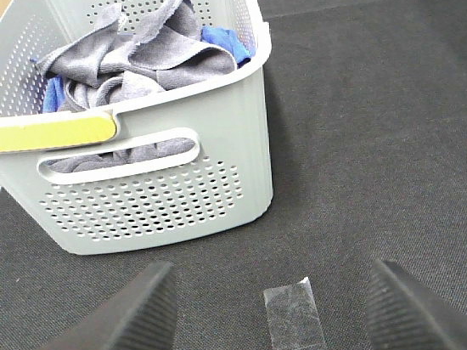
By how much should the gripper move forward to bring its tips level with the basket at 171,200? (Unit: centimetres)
24.5cm
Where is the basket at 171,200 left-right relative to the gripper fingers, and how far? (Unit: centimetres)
8.5cm to the left
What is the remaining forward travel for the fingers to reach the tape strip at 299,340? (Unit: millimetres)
183mm
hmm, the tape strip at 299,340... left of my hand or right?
Right
